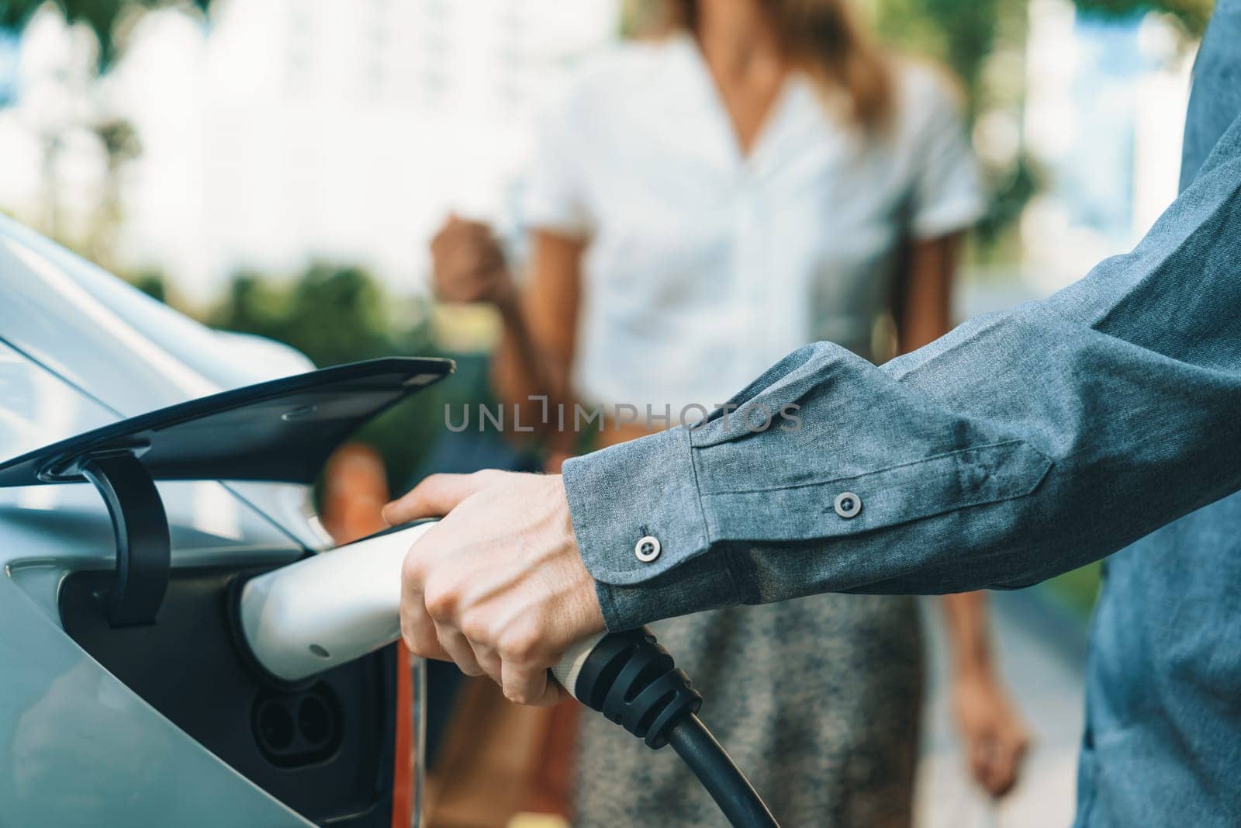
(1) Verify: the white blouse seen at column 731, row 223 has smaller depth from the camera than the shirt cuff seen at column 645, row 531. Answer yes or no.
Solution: No.
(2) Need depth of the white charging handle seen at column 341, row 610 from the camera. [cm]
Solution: 98.7 centimetres.
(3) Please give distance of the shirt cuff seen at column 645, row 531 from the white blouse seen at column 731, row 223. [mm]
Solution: 697 millimetres.
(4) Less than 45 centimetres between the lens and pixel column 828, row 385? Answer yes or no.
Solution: No.
